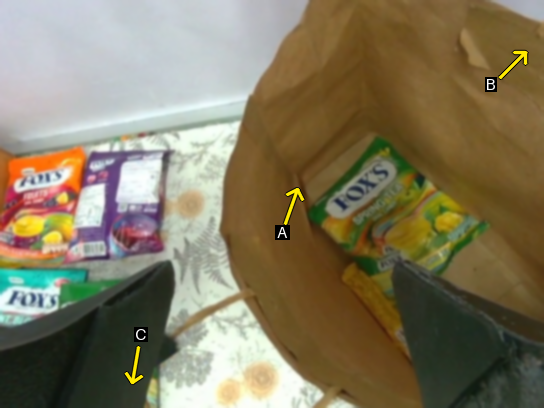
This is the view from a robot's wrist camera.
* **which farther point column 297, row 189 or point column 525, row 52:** Point column 297, row 189.
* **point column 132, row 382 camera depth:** 10.8 cm.
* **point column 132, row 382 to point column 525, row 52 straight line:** 26.4 cm.
